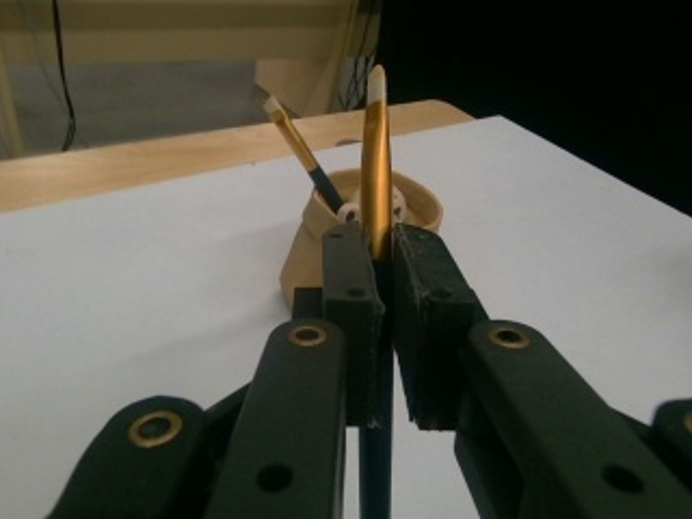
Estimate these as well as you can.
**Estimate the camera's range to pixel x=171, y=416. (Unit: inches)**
2.4 inches

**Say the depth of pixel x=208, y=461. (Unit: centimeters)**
6.1 centimeters

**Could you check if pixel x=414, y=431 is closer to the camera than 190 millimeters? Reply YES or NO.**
NO

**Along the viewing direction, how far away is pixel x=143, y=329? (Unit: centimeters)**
25.4 centimeters

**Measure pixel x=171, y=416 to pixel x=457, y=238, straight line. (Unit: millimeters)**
353 millimeters

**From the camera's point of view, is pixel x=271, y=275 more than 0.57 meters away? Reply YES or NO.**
NO

